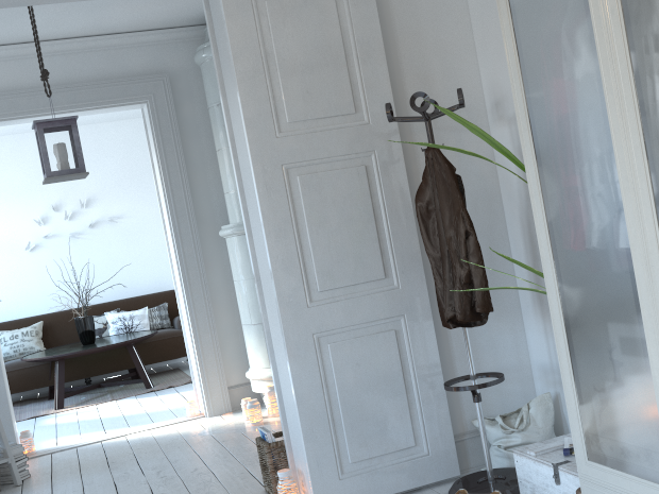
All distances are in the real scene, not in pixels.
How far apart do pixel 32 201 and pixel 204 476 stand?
20.3ft

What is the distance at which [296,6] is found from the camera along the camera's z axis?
13.0 ft

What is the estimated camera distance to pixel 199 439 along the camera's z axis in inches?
241

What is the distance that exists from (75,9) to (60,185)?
4851 mm

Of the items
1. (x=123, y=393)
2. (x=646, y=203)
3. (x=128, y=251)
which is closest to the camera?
(x=646, y=203)

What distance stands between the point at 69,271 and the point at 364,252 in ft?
23.5

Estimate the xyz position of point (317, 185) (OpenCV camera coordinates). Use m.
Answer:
(-0.05, -0.26, 3.97)

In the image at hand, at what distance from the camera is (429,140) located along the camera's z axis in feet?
12.6

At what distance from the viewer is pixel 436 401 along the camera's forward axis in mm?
4091

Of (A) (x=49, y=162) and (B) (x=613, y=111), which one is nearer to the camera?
(B) (x=613, y=111)

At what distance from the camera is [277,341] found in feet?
13.4

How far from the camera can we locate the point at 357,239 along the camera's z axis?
4.01 metres

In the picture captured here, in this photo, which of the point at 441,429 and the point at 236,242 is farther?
the point at 236,242

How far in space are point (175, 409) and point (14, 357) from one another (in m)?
3.10

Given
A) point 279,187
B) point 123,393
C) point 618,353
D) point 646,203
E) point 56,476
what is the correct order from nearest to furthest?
point 646,203, point 279,187, point 618,353, point 56,476, point 123,393

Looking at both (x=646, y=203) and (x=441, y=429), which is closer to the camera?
(x=646, y=203)

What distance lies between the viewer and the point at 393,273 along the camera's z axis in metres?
4.06

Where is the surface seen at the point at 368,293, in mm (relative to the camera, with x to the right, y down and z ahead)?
(166, 200, 4019)

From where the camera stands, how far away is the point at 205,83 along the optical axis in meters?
6.69

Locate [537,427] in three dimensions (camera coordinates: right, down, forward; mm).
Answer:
(897, 780, 4019)

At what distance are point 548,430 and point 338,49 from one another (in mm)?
1870

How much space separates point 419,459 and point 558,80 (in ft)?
7.09

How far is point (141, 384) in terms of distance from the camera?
9.48 metres
